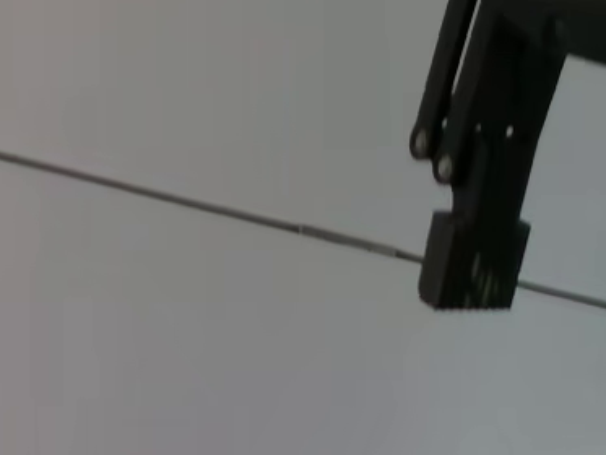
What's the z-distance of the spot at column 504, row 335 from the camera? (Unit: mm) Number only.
461

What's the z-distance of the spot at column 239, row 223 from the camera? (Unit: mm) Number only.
437

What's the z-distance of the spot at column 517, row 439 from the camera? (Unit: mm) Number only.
454

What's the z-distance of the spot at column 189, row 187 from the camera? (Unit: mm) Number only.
432

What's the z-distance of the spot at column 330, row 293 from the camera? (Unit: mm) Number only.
446

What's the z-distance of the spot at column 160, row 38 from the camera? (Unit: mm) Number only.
428

